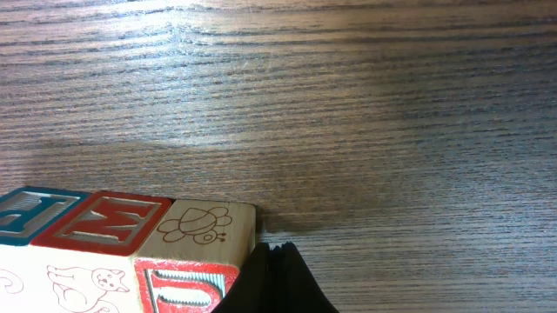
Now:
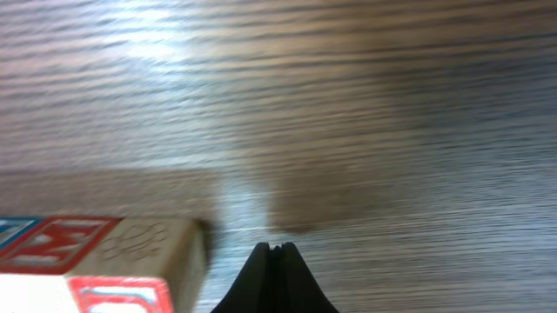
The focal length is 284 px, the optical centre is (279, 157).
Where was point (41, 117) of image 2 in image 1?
[75, 88]
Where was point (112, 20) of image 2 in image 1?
out of view
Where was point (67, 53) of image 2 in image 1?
[107, 18]
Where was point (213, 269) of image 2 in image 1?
hidden
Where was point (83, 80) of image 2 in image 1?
[123, 49]
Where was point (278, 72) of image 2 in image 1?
[334, 48]
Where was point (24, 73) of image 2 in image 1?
[61, 39]
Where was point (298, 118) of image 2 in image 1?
[351, 99]
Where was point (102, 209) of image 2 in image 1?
[133, 187]
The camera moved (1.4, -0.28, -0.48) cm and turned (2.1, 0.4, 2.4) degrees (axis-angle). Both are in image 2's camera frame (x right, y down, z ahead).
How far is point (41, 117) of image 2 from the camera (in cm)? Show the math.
Same point in image 1: (75, 88)
Lens distortion: small
Corrected for the turn = (75, 88) rotated by (-2.1, -0.4, -2.4) degrees = (71, 107)
Shift in x = 71 - 41 = 30 px
Pixels from centre = 71 - 279 = -208 px
Depth = (focal length × move right - pixels from centre × move ahead) / shift = (284 × 1.4 - (-208) × (-0.48)) / 30 = (397.6 - 99.84) / 30 = 297.76 / 30 = 9.9 cm
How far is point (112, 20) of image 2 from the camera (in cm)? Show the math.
Same point in image 1: out of view, so can't triangulate
Depth by eye ≈ 8.2 cm
